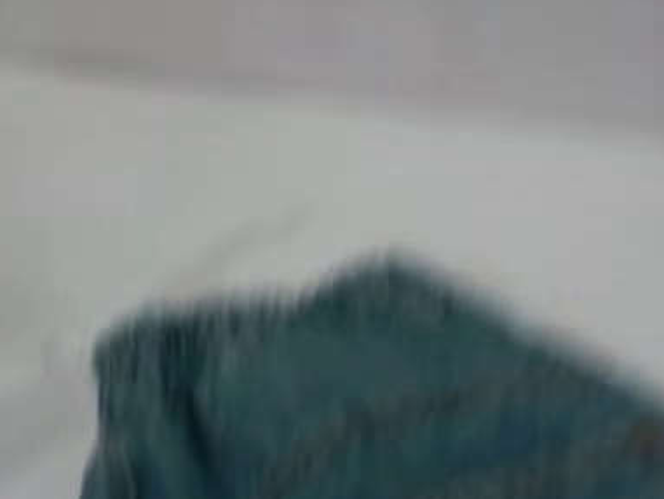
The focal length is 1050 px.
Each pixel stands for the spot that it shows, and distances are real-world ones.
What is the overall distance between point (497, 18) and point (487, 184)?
77mm

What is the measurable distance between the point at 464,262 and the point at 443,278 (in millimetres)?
11

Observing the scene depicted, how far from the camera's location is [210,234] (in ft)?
1.666

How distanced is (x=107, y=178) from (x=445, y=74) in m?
0.196

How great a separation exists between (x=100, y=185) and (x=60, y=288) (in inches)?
3.15

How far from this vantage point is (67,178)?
0.602 m

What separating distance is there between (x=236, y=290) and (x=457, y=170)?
111 millimetres

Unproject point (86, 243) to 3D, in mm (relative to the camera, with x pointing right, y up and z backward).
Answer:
(-128, 3, -545)

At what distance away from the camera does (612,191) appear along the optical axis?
422 millimetres

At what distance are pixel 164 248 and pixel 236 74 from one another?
0.142 m

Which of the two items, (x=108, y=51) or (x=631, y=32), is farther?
(x=108, y=51)

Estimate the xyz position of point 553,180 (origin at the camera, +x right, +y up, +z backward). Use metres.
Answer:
(0.091, 0.028, -0.440)

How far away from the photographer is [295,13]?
561mm

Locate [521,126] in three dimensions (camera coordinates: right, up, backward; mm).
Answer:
(83, 54, -473)

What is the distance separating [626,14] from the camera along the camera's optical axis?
431 mm

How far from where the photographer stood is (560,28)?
457mm

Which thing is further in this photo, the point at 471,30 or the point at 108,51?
the point at 108,51

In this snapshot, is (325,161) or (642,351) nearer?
(642,351)

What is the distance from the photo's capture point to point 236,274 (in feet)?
1.566

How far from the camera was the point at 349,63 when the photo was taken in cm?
56.1

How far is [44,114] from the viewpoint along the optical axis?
673 mm
